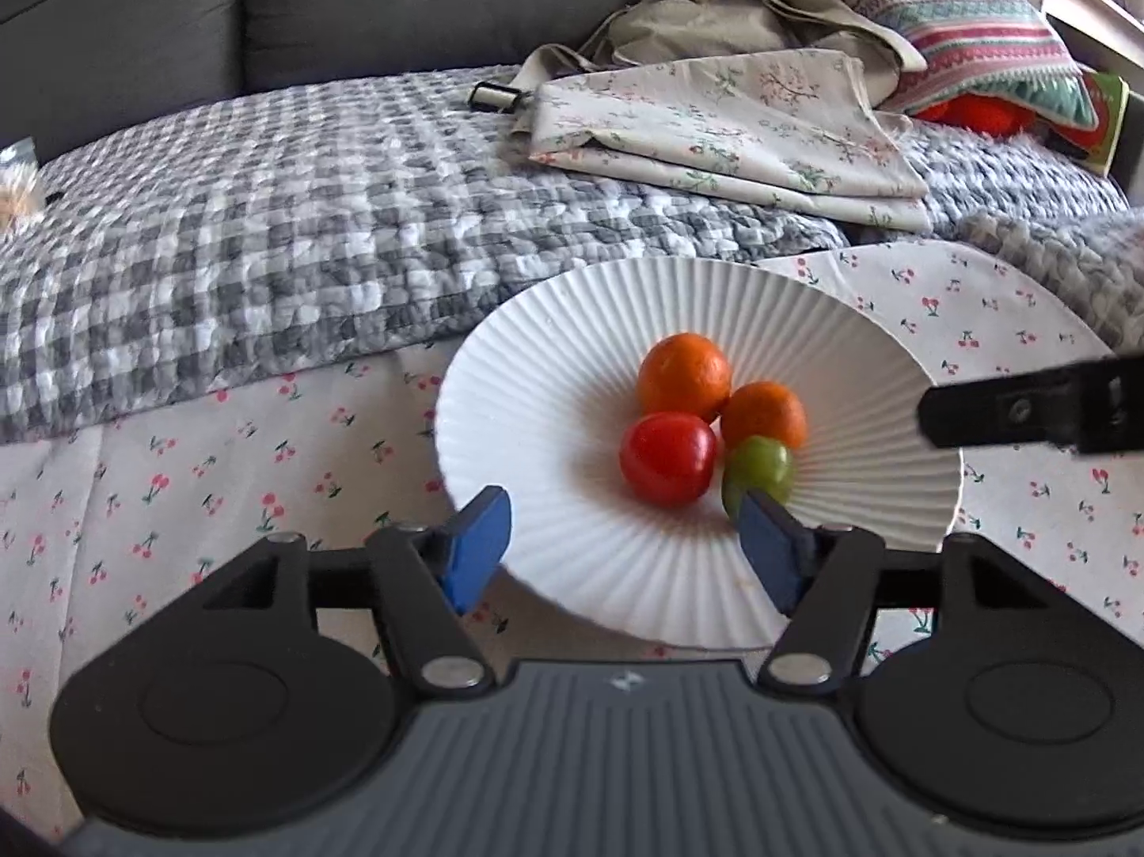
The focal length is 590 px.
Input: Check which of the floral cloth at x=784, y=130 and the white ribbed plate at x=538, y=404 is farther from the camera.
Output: floral cloth
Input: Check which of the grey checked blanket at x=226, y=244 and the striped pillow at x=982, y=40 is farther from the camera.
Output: striped pillow
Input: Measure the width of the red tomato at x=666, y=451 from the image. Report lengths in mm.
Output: 36
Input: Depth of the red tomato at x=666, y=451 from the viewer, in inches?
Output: 8.7
